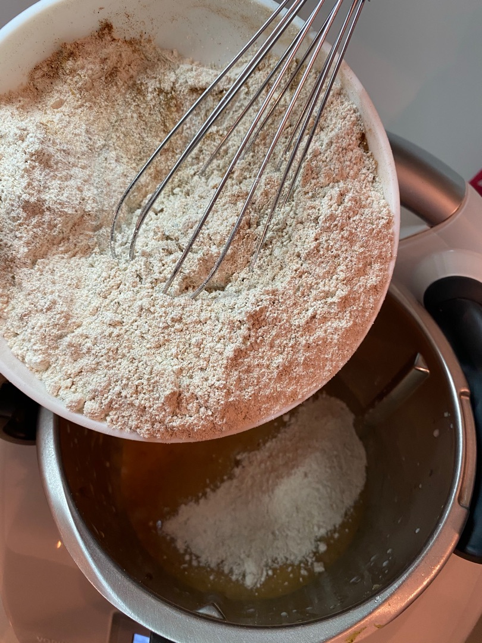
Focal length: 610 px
Operator: Please compute the straight-line distance between the dark interior of bowl at (390, 488) and the clump of flour at (277, 498). Answer in meters. Format: JSON
Robot: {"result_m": 0.054}
Operator: Measure longest side of the clump of flour at (277, 498). Answer in meters. Format: JSON
Robot: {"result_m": 0.100}
Operator: What is the true length of the dark interior of bowl at (390, 488), not its size in pixels (meters)? Format: JSON
Robot: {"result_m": 0.165}
Operator: For this image, determine the depth of the dark interior of bowl at (390, 488). Answer in meters. Format: JSON
Robot: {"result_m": 0.295}
